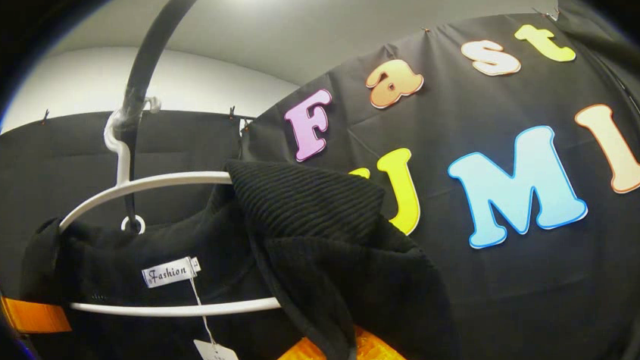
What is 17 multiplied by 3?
51
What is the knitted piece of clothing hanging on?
A white hanger
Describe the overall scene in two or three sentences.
A dark knitted garment with some orange parts hangs in front of a black sheet-like backdrop. Colourful cut-out letters are fixed to the backdrop, and a pale wall or ceiling shows above it. The view is curved at the edges, as with a wide-angle lens.
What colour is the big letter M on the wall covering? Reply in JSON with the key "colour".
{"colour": "blue"}
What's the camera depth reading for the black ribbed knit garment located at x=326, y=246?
Its depth is about 10 cm.
